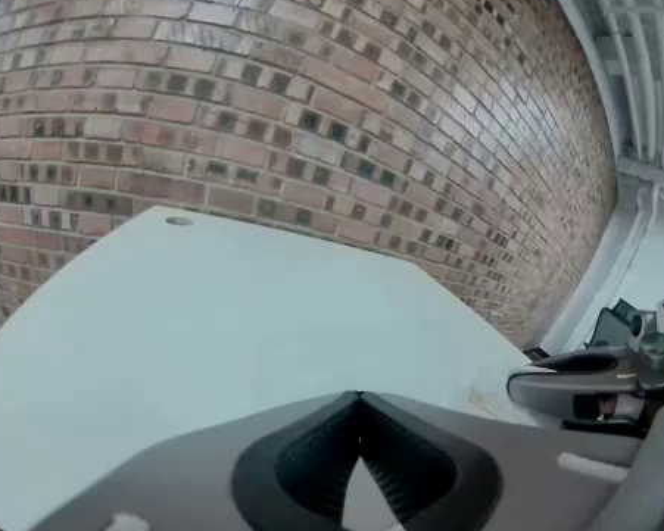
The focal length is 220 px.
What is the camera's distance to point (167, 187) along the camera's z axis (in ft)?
1.54

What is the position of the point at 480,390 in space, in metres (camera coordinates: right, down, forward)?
(0.199, 0.168, 0.233)

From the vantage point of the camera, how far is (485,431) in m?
0.05

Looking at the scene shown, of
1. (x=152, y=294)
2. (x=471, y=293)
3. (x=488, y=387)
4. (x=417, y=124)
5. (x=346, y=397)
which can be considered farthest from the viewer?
(x=471, y=293)

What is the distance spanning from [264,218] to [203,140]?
0.24 meters

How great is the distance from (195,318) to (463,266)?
1.00 meters

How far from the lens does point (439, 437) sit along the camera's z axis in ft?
0.18

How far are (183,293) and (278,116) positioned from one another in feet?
1.50

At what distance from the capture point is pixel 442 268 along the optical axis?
855 mm

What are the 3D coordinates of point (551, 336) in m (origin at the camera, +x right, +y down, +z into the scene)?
(2.773, 0.864, 1.960)

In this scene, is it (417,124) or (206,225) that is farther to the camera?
(417,124)

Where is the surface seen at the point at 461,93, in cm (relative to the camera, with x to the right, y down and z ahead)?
(40.0, -56.9, 55.2)

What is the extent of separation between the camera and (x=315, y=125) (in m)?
0.51

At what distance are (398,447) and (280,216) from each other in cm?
58.4

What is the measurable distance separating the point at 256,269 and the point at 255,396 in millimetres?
225

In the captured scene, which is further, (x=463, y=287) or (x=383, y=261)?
(x=463, y=287)

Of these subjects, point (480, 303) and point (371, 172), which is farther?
point (480, 303)

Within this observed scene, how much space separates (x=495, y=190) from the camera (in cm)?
76.2

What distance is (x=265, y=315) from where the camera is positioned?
0.841ft

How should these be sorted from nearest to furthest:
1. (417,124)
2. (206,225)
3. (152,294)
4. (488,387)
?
(152,294)
(488,387)
(206,225)
(417,124)

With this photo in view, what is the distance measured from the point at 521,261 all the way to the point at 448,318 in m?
1.09

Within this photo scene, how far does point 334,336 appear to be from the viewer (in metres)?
0.26

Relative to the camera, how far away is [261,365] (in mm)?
188
